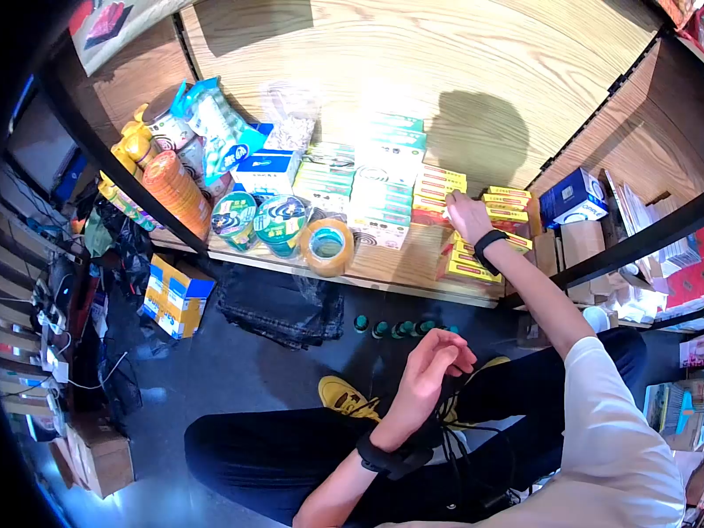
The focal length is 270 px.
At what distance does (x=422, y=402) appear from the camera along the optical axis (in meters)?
0.26

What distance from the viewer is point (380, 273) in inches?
27.43

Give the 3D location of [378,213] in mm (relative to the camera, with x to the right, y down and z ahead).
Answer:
(59, -115, 607)

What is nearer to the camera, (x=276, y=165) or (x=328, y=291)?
(x=276, y=165)

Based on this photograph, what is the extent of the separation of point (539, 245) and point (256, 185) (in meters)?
0.72

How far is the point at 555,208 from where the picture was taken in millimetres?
559

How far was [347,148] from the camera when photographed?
64.8 centimetres

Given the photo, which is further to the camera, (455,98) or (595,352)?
(455,98)

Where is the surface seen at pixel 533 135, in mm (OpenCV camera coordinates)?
(388, -297, 454)

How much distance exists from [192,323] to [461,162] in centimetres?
91.5

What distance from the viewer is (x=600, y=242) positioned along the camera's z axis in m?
0.46

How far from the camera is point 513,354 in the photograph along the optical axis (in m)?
0.67

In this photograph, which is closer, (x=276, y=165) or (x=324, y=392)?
(x=276, y=165)

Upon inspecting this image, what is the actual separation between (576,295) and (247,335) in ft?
3.02

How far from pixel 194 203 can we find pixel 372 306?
0.60 meters

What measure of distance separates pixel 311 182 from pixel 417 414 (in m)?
0.55

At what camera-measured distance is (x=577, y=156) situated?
0.45 m

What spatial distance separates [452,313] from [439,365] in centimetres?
51.5

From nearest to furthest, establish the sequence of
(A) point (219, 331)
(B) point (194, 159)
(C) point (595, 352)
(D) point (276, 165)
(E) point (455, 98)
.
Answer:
(C) point (595, 352) → (E) point (455, 98) → (D) point (276, 165) → (B) point (194, 159) → (A) point (219, 331)

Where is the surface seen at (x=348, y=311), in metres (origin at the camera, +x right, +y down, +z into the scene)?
(-0.011, 0.139, 0.783)

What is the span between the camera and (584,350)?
0.25 meters

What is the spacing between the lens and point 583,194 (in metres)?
0.46

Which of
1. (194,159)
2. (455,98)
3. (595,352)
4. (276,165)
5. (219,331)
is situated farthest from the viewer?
(219,331)
